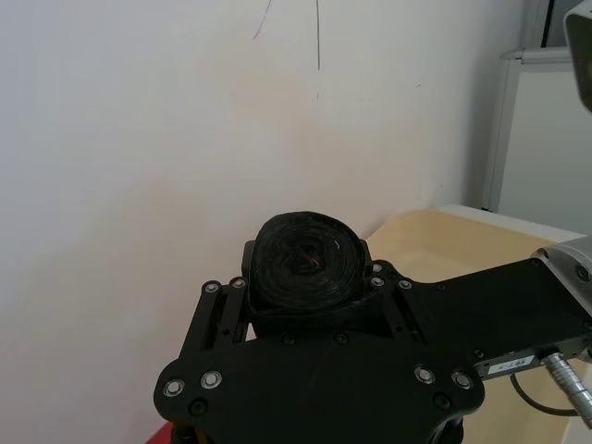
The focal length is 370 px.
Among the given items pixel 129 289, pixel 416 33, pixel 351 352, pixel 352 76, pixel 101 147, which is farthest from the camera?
pixel 416 33

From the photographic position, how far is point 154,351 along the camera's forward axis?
29.2 cm

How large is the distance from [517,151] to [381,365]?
67.4cm

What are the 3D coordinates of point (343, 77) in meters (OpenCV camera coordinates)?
(0.049, -0.149, 0.369)

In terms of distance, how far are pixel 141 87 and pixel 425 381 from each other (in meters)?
0.229

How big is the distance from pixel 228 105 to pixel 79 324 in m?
0.188

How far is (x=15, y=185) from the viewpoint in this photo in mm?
199

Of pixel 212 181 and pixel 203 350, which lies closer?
pixel 203 350

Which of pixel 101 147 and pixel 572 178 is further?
pixel 572 178

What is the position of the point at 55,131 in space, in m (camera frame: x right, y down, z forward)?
(-0.137, -0.052, 0.206)

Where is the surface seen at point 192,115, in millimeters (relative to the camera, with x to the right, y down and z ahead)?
(-74, -79, 264)

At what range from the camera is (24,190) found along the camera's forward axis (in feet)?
0.666

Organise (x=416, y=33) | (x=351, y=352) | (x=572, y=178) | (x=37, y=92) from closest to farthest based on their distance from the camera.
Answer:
(x=351, y=352) → (x=37, y=92) → (x=416, y=33) → (x=572, y=178)

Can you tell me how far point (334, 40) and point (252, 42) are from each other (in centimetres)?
10.0

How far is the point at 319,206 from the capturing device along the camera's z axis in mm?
408

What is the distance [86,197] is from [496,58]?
69.9cm

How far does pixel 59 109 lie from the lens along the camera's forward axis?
0.670 ft

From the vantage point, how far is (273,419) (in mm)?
106

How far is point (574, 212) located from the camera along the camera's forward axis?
0.625 m

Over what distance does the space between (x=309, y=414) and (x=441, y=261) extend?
0.467 m

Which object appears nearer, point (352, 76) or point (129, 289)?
point (129, 289)

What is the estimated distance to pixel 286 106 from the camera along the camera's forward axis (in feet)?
1.071

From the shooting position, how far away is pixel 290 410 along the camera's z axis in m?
0.108
